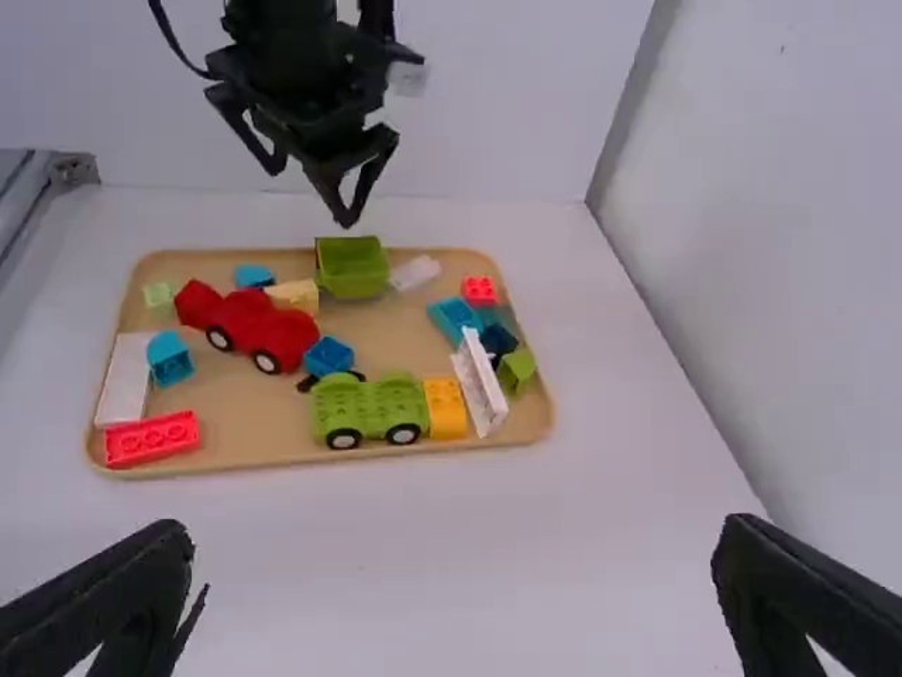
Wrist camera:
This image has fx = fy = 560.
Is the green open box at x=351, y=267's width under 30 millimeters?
nope
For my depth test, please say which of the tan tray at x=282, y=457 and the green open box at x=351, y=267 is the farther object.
the green open box
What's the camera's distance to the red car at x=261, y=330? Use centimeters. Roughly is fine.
~48 centimeters
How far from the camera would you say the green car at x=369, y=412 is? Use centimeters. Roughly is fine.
~45 centimeters
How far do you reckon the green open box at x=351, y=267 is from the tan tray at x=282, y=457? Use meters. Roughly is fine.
~0.21 meters
